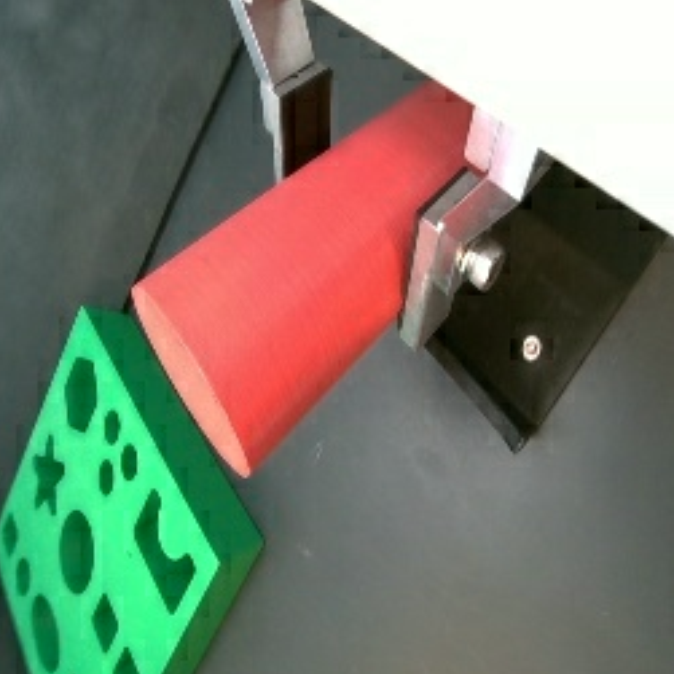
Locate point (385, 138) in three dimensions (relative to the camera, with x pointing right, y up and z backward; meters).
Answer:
(0.018, 0.055, -0.155)

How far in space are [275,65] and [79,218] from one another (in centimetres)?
32.2

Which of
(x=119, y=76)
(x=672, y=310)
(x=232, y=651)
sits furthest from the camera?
(x=119, y=76)

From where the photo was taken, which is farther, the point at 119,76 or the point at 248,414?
the point at 119,76

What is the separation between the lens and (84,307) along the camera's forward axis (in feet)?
1.239

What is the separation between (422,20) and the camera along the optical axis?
7.5cm

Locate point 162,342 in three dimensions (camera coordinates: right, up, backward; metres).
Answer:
(-0.051, -0.001, -0.122)

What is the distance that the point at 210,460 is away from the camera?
1.134 feet

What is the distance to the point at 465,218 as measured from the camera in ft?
0.369

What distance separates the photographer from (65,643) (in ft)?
1.157

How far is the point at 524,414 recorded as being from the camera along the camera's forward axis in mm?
235

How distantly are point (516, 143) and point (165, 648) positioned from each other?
32.7 centimetres

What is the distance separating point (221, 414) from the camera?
10.7cm

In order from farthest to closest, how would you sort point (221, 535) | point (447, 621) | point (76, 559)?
point (76, 559) → point (221, 535) → point (447, 621)

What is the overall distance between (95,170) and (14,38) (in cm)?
8.8

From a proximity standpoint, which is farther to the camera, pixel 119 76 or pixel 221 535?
pixel 119 76

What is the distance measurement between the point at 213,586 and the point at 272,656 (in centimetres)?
6.6

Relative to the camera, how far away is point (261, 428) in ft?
0.366

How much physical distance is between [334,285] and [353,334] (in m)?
0.013

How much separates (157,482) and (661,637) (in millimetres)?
313

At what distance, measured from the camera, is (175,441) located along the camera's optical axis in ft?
1.096

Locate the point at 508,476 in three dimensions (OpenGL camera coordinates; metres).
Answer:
(0.099, -0.061, -0.243)

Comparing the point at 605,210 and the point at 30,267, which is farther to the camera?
the point at 30,267
